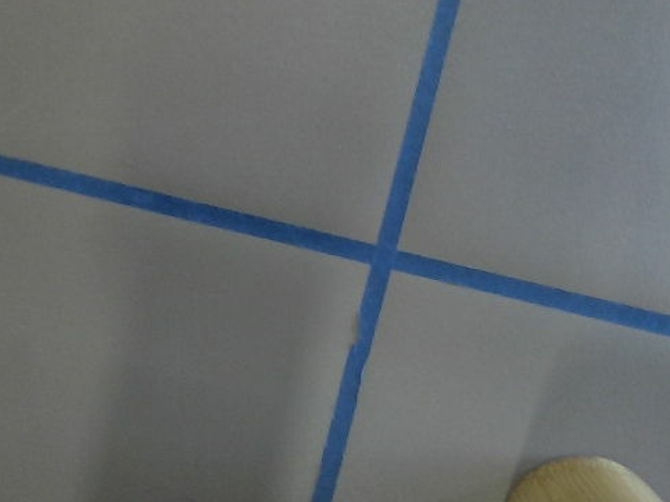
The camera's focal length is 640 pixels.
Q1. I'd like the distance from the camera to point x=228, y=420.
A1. 31.8 cm

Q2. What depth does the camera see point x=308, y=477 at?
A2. 31.7 cm

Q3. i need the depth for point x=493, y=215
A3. 30.3 cm

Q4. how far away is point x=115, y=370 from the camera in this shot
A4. 32.1 cm

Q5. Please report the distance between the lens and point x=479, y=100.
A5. 30.1 cm

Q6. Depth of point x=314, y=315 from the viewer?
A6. 31.2 cm

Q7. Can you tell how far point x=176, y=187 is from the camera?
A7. 31.4 cm

